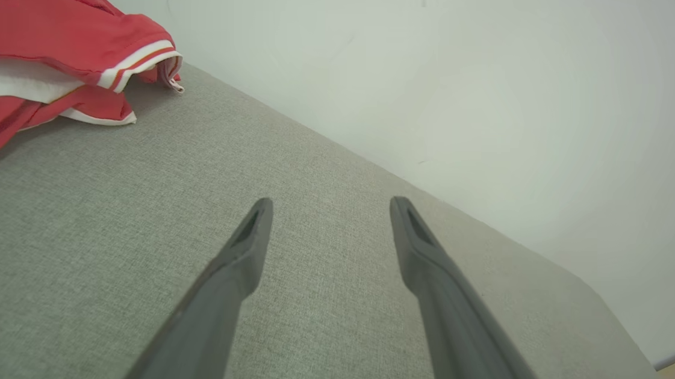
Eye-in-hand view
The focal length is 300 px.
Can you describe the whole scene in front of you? I see a grey, fabric-like surface with a plain pale wall running diagonally behind it. A piece of red cloth with white trim lies at the upper left. The two dark fingers of my gripper reach in from the bottom, with nothing between them.
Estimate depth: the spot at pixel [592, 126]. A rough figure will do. 607 millimetres
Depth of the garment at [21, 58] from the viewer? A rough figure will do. 168 millimetres
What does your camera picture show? It shows my open gripper over a grey surface beside a pale wall, with some red and white cloth at the upper left.
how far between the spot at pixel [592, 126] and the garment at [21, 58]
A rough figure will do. 853 millimetres
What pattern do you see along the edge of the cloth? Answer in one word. Stripes
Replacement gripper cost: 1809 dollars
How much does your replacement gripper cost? 1809 dollars
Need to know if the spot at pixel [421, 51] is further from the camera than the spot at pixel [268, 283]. yes
